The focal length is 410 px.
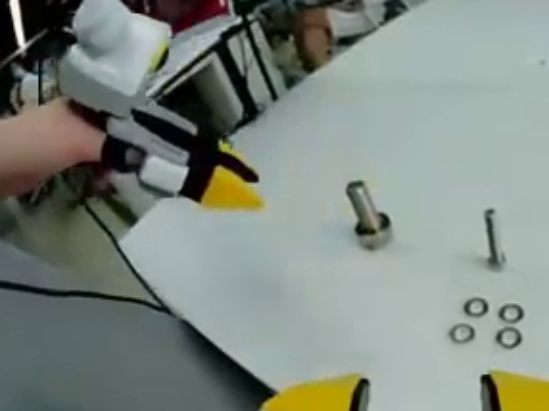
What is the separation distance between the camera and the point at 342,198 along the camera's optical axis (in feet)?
1.54

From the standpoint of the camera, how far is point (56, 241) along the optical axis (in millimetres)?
3180

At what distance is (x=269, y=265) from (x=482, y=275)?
0.22 metres

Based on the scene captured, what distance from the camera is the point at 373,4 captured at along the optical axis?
87.55 inches

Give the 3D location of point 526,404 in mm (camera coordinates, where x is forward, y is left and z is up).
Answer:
(75, -56, -49)

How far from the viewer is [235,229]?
0.53 m

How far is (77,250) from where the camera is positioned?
2.78 metres

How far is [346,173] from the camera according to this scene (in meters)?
0.51

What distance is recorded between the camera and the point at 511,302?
265 mm

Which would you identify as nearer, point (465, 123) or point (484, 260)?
point (484, 260)

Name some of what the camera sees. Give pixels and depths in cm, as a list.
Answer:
- washers [475, 308]: 27.9 cm
- thin bolt [494, 237]: 27.6 cm

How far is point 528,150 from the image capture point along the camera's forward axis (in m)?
0.38

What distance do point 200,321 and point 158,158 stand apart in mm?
206

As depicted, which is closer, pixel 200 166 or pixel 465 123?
pixel 200 166

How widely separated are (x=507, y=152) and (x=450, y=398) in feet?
0.94

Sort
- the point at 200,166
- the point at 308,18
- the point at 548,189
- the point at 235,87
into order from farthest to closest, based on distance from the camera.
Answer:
the point at 308,18 → the point at 235,87 → the point at 548,189 → the point at 200,166

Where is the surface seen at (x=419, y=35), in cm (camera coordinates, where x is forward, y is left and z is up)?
(82.7, -31.0, 39.1)

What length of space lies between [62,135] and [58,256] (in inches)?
122.64
